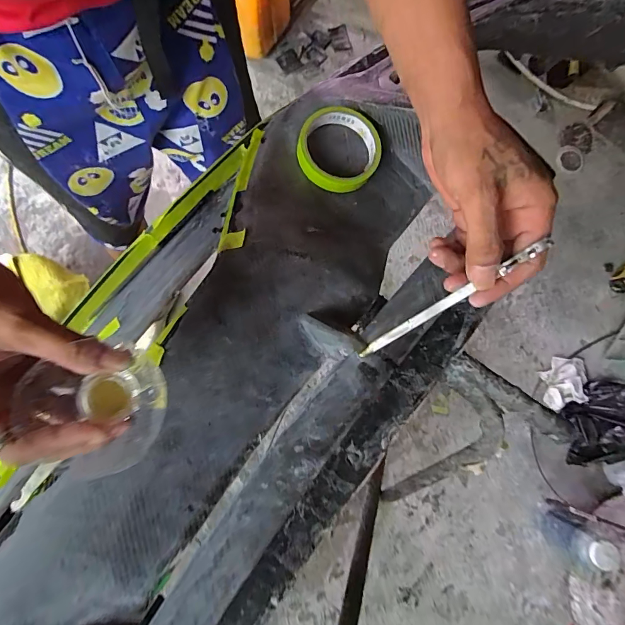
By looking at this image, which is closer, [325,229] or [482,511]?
[325,229]

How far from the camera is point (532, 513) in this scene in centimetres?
110.1

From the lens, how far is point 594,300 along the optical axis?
1.264 m

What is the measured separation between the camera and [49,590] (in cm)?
30.5

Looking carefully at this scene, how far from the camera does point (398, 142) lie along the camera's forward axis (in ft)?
1.399

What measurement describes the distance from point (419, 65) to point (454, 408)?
3.414ft

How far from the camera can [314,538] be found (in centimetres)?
36.8

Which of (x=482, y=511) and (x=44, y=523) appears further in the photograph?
(x=482, y=511)

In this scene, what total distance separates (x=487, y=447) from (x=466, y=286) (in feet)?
0.972

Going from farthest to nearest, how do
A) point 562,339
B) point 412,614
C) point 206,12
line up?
point 562,339
point 412,614
point 206,12

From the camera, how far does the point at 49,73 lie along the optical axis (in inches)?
16.73

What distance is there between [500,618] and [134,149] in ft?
4.769

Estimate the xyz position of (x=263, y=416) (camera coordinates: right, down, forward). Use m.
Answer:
(-0.046, 0.097, 0.352)

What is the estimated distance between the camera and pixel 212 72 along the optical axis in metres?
0.506

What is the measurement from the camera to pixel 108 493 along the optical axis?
1.019 feet

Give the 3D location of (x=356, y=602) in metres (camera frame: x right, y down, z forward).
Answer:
(0.060, 0.393, 0.508)

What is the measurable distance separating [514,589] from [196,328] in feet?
4.139

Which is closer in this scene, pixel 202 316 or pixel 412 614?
pixel 202 316

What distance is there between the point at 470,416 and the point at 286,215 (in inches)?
40.87

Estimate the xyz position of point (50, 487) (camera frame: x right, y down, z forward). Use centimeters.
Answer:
(-21.3, 14.3, 30.6)

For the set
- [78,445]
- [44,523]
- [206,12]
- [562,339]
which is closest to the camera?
[78,445]

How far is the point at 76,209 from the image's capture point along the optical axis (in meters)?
0.665

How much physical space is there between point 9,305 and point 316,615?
1.196m
